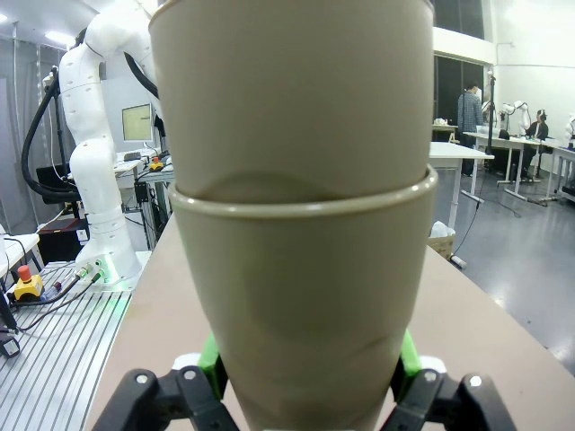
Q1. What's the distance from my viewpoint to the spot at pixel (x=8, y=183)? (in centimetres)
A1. 286.4cm

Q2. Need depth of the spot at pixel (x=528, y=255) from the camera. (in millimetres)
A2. 2344mm

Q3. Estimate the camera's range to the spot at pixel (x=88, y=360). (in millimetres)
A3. 537mm

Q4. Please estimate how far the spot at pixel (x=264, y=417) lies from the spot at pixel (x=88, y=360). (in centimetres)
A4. 63.2cm

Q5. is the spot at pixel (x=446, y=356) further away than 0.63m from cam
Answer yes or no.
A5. No

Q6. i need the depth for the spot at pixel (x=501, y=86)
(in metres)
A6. 4.694m

